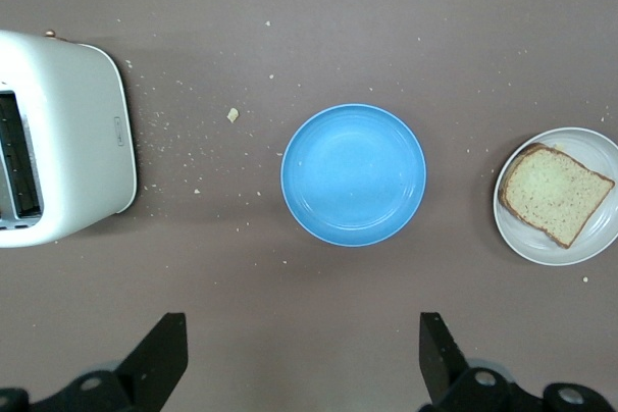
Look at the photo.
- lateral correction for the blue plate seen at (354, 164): Right.
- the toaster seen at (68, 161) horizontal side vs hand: Left.
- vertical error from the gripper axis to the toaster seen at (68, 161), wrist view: 2.0 inches up.
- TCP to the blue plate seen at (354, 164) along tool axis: 15.6 inches.
